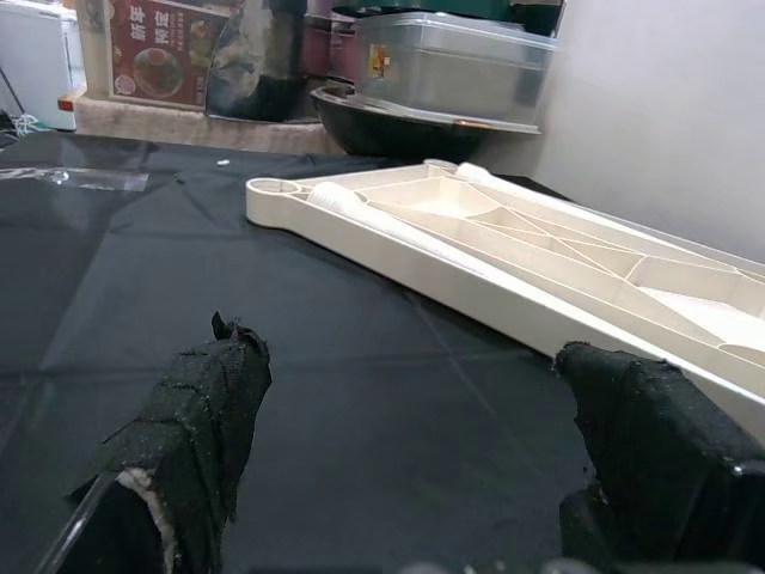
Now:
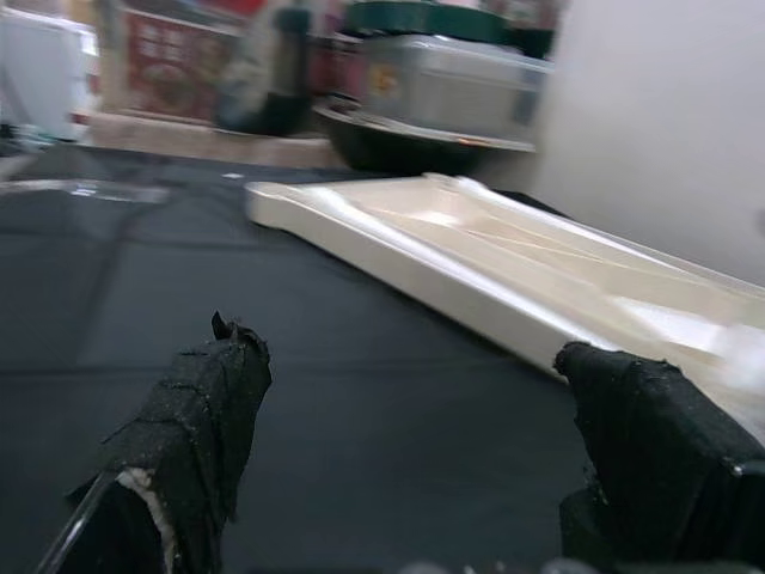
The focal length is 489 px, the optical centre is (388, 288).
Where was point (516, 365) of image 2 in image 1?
[527, 361]
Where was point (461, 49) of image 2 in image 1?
[462, 26]
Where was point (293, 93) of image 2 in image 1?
[287, 77]
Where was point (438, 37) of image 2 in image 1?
[437, 14]
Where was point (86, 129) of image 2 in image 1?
[74, 116]
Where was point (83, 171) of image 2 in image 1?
[63, 159]
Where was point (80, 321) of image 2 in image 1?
[55, 320]
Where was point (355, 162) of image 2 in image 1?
[352, 147]
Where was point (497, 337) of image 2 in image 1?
[506, 331]
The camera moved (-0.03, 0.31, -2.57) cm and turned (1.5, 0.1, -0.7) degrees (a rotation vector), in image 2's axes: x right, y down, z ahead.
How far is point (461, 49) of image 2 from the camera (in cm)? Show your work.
In image 1: (462, 26)
Lens distortion: small
Corrected for the turn = (462, 26) rotated by (-1.5, -0.1, 0.7) degrees = (463, 43)
Disparity in y = 43 - 49 = -6 px, too small to triangulate
Estimated depth: about 77.2 cm
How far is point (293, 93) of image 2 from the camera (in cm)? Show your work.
In image 1: (287, 77)
Lens distortion: small
Corrected for the turn = (287, 77) rotated by (-1.5, -0.1, 0.7) degrees = (290, 91)
Disparity in x = 290 - 293 = -3 px, too small to triangulate
Estimated depth: about 103.4 cm
